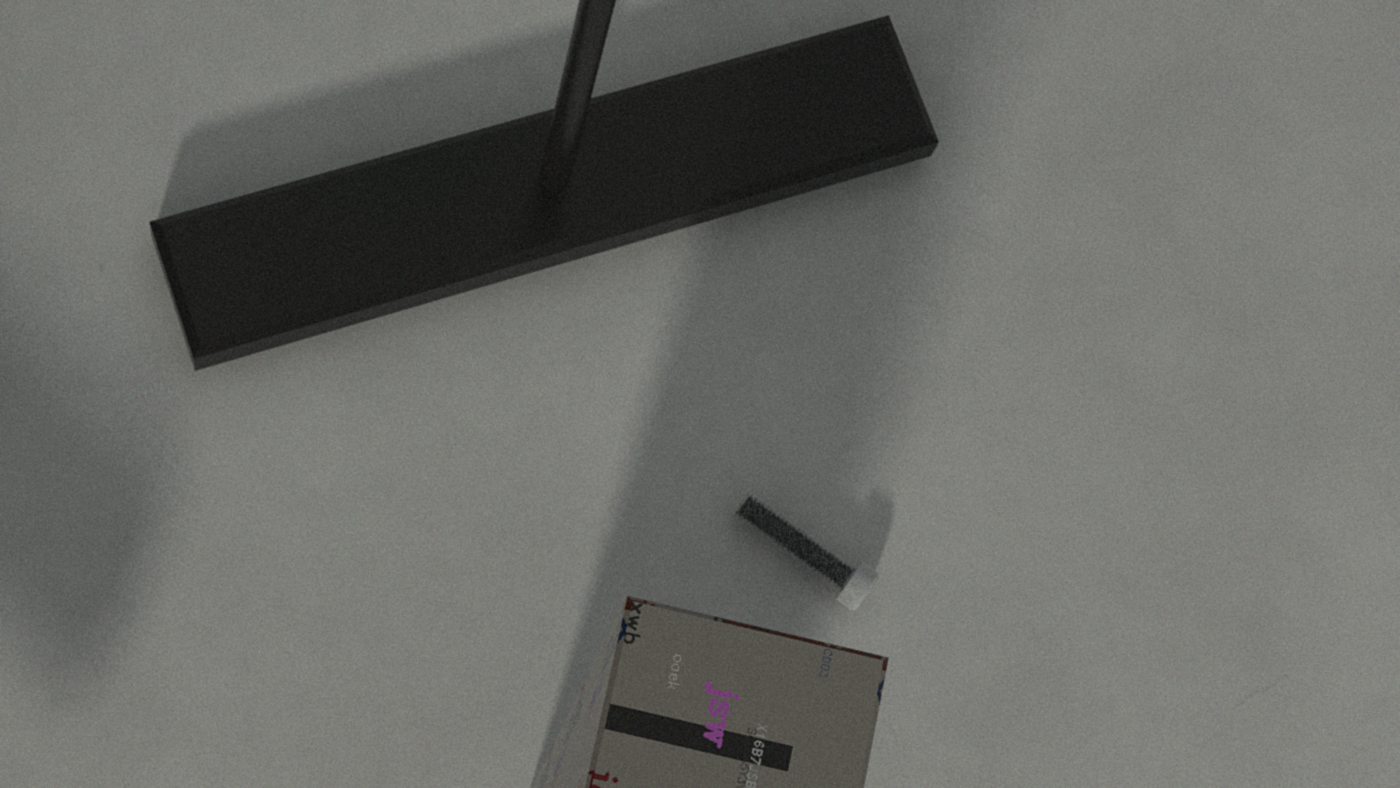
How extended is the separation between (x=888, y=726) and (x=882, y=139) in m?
0.121

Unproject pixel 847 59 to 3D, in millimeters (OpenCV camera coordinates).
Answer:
(31, -70, 604)

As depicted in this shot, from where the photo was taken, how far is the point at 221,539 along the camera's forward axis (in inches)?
22.38

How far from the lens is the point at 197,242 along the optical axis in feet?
1.879

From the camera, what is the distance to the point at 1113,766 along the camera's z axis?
0.580 m

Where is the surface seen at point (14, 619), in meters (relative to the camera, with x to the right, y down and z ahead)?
(-0.132, 0.044, 0.558)

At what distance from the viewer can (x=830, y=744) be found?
0.394 m

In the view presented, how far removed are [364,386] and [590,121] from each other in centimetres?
7.1

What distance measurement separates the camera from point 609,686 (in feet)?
1.288

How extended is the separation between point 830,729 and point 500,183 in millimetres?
218

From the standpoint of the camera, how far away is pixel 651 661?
1.292 ft

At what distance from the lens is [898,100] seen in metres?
0.602

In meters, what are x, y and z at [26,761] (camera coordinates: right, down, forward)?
(-0.128, 0.070, 0.551)

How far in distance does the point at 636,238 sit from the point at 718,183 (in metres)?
0.020

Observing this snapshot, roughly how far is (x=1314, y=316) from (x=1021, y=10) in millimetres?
91

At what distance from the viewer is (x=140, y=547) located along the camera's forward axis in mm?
566

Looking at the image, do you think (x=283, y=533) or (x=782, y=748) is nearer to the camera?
(x=782, y=748)

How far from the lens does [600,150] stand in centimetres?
59.0

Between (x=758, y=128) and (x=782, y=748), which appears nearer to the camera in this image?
(x=782, y=748)

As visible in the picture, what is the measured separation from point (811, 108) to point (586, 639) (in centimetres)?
12.0
